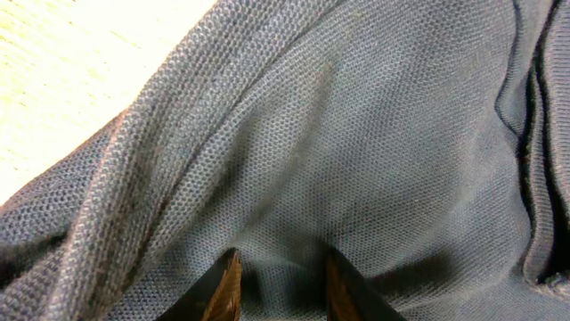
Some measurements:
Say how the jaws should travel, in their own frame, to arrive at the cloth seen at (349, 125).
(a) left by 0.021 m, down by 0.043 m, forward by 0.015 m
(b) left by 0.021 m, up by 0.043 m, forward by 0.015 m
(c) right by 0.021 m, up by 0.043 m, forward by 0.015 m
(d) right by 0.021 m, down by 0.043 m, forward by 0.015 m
c
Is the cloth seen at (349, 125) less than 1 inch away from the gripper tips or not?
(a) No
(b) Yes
a
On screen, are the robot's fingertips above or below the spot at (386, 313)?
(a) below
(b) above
b
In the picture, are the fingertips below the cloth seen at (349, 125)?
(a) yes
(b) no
a
